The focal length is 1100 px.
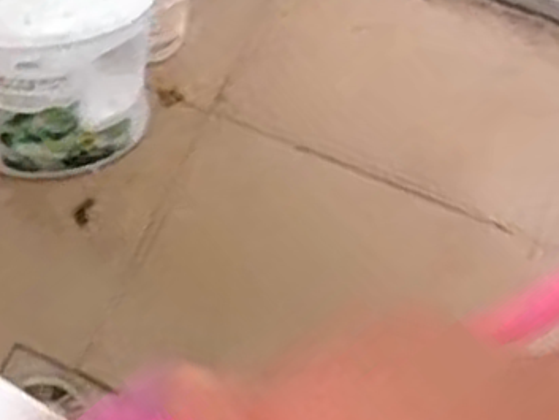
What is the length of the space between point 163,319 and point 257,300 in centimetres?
8.2

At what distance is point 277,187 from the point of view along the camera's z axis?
0.998 m

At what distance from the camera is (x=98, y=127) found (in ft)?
2.904

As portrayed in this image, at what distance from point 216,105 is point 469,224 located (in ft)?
0.815

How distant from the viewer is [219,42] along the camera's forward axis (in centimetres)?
104.8

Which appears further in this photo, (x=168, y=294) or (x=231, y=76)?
(x=231, y=76)

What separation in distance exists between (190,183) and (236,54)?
0.145m

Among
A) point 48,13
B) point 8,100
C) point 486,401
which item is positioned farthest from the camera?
point 8,100

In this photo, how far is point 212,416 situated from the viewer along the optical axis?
0.397 metres

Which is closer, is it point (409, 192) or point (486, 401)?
point (486, 401)

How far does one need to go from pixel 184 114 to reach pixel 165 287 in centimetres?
17.4

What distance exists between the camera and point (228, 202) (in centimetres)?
98.2

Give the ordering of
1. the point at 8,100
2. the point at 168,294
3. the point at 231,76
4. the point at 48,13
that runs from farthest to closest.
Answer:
the point at 231,76 > the point at 168,294 > the point at 8,100 > the point at 48,13

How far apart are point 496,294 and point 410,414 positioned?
0.598 meters

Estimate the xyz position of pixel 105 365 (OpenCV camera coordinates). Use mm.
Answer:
(-141, 126, 894)

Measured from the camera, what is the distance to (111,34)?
0.799 m

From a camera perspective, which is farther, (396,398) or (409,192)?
(409,192)

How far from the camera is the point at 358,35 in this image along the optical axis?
1078 millimetres

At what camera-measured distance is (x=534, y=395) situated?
371mm

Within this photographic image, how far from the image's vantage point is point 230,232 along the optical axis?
968 mm

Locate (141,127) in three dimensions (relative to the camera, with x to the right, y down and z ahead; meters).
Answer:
(-0.123, -0.073, 0.978)

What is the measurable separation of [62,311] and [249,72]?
308mm

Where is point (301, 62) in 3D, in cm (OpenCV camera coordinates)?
(2.1, -14.1, 106.1)
